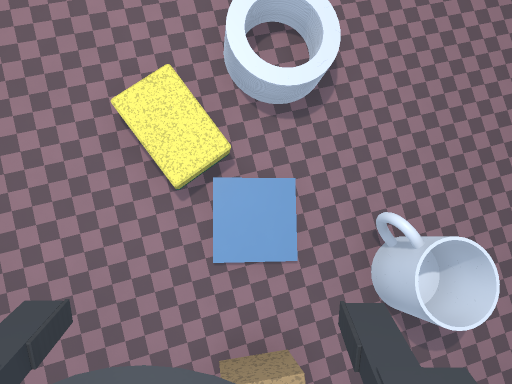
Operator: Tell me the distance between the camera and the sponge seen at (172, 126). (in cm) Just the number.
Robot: 33.2
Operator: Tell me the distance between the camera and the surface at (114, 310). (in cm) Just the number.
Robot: 33.4
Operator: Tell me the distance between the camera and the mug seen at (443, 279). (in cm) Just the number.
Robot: 36.9
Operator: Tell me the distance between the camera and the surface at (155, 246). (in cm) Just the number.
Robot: 34.6
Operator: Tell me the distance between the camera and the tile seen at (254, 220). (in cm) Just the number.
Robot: 35.5
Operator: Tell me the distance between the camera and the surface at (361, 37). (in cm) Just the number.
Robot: 40.2
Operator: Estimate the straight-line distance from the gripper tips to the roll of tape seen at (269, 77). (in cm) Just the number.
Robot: 25.3
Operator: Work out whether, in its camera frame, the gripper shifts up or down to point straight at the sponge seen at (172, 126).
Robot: up
